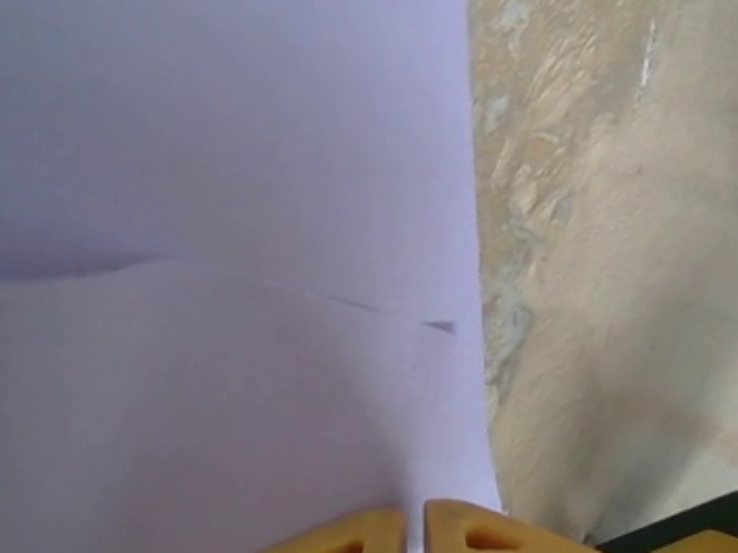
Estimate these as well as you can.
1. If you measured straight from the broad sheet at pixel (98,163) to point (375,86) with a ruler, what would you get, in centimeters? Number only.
3
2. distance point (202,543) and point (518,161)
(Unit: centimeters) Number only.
5
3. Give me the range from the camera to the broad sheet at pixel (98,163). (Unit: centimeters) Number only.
5
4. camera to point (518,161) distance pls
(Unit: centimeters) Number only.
9
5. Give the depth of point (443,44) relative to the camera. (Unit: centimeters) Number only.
8
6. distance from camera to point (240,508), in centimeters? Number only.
8
